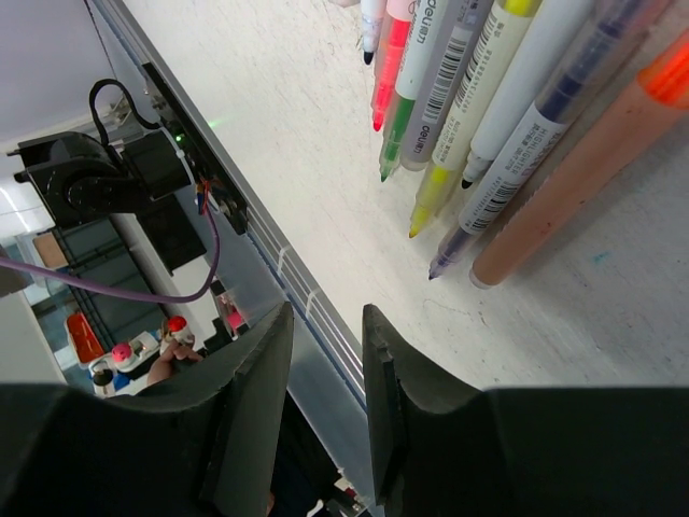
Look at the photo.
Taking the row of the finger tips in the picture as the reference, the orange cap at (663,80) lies above it.
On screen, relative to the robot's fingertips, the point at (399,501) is lower.
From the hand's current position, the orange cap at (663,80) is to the right.
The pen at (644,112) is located 105 mm from the end effector's fingertips.
